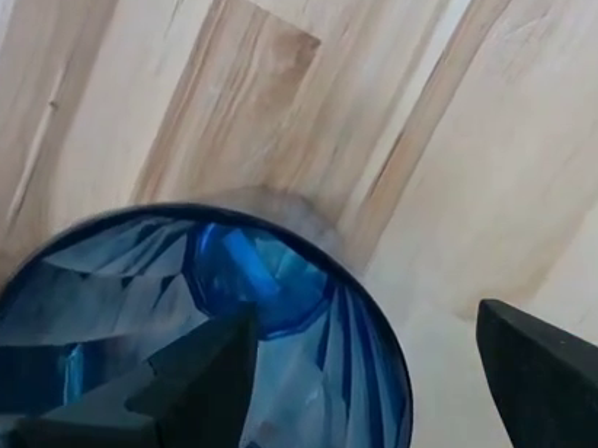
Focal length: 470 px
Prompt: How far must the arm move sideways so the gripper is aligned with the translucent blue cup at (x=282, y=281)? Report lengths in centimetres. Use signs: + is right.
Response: -3.1

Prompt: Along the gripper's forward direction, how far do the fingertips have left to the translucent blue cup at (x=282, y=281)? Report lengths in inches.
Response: 3.6

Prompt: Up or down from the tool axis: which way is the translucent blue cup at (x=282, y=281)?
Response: down

